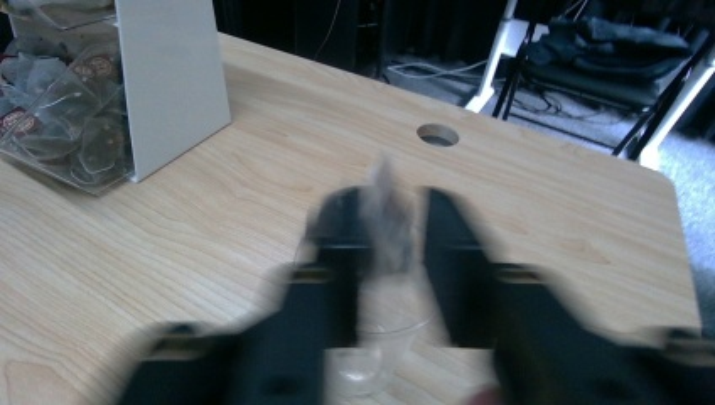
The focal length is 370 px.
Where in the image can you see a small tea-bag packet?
(388, 221)

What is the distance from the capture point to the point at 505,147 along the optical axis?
0.419 meters

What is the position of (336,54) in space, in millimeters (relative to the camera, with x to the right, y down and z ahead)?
(-92, -666, 1657)

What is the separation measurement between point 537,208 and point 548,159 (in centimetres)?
9.4

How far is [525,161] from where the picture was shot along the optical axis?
0.401 metres

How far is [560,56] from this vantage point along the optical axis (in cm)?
105.4

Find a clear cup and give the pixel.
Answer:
[371,358]

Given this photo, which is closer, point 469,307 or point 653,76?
point 469,307

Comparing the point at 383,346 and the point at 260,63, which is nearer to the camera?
the point at 383,346

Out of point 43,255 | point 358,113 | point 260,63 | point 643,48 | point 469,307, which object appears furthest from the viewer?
point 643,48

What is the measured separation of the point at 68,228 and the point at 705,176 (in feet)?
6.728

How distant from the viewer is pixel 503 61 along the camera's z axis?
6.063 feet

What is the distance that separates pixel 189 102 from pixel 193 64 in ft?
0.113

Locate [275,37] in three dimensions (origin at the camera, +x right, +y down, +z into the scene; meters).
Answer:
(-0.404, -0.818, 1.821)

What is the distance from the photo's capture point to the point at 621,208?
0.355 meters

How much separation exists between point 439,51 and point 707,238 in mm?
1503

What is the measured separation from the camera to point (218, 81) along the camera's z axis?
0.372 metres

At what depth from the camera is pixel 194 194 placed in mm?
324

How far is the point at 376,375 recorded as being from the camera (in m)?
0.218
